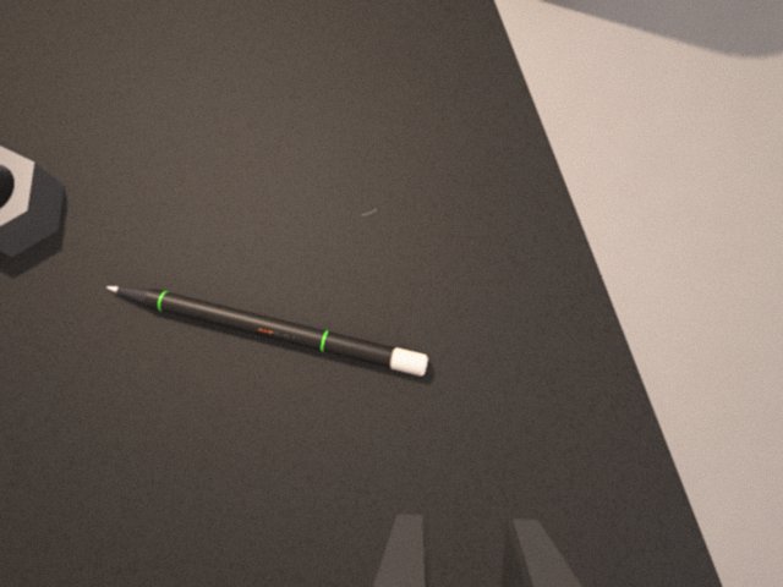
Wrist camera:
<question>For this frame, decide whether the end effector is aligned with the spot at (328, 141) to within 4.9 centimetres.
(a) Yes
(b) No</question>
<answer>(b) No</answer>
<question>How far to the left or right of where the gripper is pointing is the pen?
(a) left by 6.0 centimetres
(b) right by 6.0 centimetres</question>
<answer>(a) left by 6.0 centimetres</answer>
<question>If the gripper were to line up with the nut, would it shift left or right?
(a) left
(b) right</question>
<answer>(a) left</answer>
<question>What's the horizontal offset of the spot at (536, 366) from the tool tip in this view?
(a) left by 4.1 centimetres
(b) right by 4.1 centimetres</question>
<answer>(b) right by 4.1 centimetres</answer>
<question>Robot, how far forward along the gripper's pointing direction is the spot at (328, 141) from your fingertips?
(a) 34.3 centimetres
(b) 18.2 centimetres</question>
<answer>(b) 18.2 centimetres</answer>
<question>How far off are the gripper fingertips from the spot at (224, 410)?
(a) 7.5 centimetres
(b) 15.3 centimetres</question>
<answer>(b) 15.3 centimetres</answer>
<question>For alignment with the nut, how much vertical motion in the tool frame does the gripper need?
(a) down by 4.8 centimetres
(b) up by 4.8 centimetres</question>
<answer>(b) up by 4.8 centimetres</answer>
